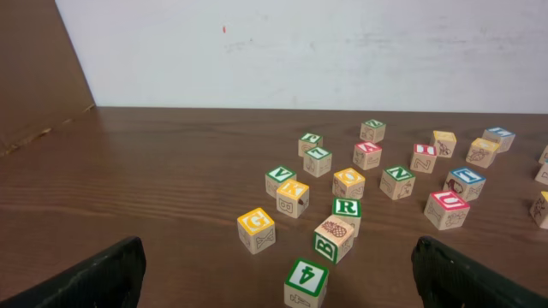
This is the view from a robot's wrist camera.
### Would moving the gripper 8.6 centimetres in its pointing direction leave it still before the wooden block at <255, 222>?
Yes

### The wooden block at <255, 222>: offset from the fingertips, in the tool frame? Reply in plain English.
In the gripper's frame, the offset from the fingertips to the wooden block at <255, 222> is 2.1 centimetres left, 11.9 centimetres down and 15.8 centimetres forward.

